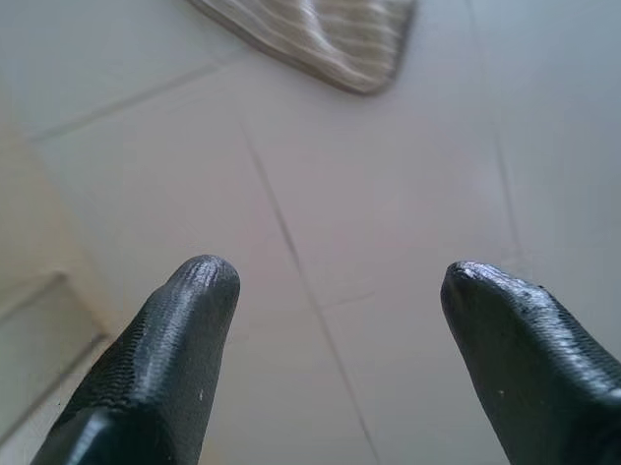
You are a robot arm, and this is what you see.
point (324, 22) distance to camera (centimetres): 32
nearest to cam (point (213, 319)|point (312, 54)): point (213, 319)
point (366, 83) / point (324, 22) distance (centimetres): 6
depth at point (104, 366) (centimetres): 6
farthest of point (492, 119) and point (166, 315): point (492, 119)
